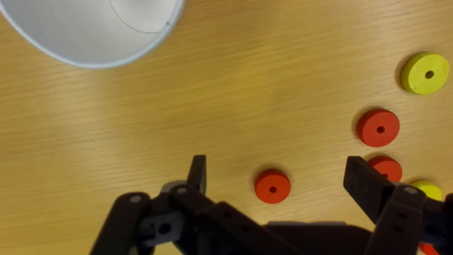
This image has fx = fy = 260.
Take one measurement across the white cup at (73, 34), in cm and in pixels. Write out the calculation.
Physical span ≈ 6.9 cm
Opposite edges: (20, 34), (168, 34)
Span in pixels = 168 - 20 = 148 px
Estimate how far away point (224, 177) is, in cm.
27.3
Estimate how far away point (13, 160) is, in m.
0.258
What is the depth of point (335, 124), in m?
0.255
